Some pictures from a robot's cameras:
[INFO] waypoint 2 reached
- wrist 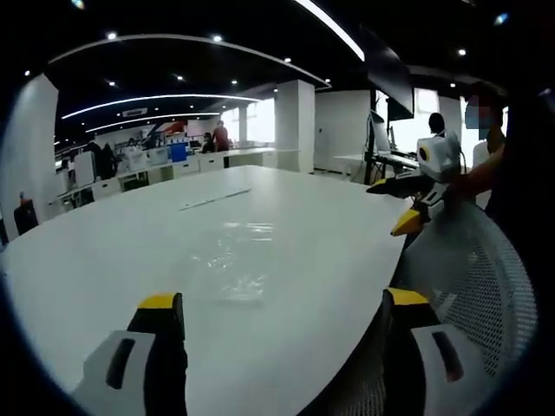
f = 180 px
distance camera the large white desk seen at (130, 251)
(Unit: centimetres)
About 30.6 cm.
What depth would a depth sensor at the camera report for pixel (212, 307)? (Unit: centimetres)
21.4 cm.
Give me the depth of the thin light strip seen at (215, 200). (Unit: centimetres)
63.8 cm or so.
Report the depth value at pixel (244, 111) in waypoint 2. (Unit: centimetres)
Roughly 551.7 cm from the viewpoint.
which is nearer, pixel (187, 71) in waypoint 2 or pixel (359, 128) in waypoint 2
Looks like pixel (187, 71) in waypoint 2.
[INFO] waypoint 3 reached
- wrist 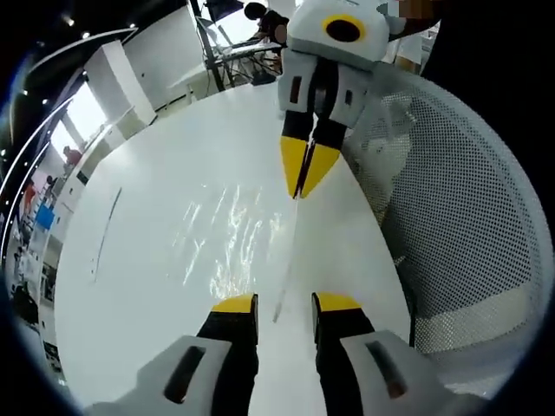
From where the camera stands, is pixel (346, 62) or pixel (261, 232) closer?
Pixel (346, 62) is in front.
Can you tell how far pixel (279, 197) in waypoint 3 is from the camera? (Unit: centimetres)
Pixel (279, 197) in waypoint 3 sits about 26.4 cm away.
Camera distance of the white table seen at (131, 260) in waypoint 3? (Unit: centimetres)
It's 24.9 cm away.
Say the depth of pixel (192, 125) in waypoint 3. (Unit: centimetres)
About 49.3 cm.
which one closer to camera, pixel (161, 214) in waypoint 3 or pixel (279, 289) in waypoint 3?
Looks like pixel (279, 289) in waypoint 3.
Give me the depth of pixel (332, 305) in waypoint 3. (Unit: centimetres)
Close to 9.0 cm.
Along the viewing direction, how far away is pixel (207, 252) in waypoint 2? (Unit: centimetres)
The camera is 33.8 cm from pixel (207, 252) in waypoint 2.
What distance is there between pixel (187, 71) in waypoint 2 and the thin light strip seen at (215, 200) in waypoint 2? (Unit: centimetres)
Estimated: 442.0 cm.
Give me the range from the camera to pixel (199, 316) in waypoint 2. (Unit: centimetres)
About 19.4 cm.
